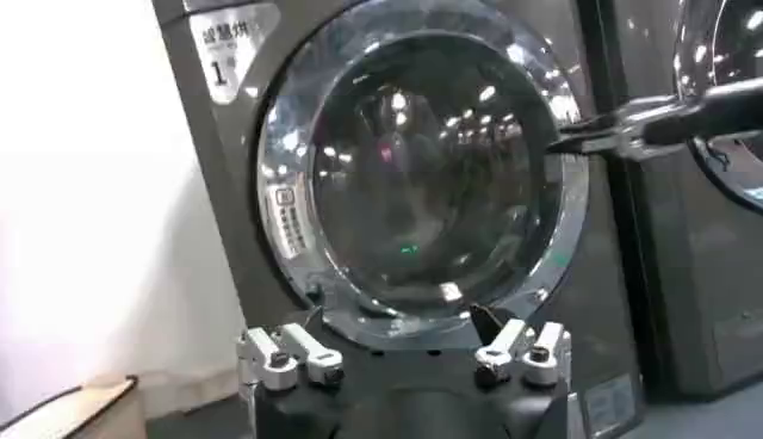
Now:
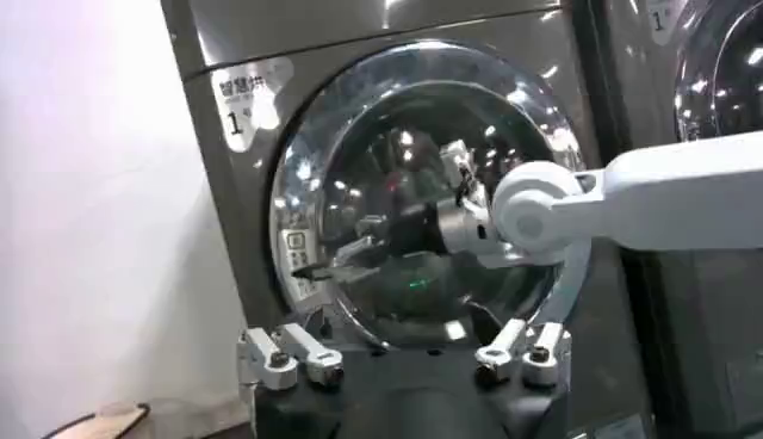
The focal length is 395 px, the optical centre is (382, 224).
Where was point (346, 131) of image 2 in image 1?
[335, 84]
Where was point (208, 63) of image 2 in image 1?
[187, 7]
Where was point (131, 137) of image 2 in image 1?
[113, 102]
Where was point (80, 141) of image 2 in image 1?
[58, 105]
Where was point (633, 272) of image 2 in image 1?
[627, 237]
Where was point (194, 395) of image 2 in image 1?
[185, 366]
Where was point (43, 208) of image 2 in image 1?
[21, 175]
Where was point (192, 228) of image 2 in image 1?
[179, 197]
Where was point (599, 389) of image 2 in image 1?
[590, 352]
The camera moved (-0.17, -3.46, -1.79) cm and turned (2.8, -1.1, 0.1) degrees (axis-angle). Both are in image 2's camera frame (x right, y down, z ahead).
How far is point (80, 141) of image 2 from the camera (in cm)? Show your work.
Same point in image 1: (58, 105)
Lens distortion: small
With the camera's turn undone = (58, 105) rotated by (-2.8, 1.1, -0.1) degrees = (74, 128)
Disparity in y = 128 - 141 = -13 px
Pixels from centre = 128 - 224 = -96 px
Depth = (focal length * move down - pixels from centre * move ahead) / disparity = (395 * (-3.46) - (-96) * (-1.79)) / (-13) = (-1366.7 - 171.84) / (-13) = -1538.54 / (-13) = 118.3 cm
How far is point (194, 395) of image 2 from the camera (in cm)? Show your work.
Same point in image 1: (185, 366)
Lens distortion: small
With the camera's turn undone = (185, 366) rotated by (-2.8, 1.1, -0.1) degrees = (191, 387)
Disparity in y = 387 - 395 = -8 px, too small to triangulate
Depth ~ 122.9 cm
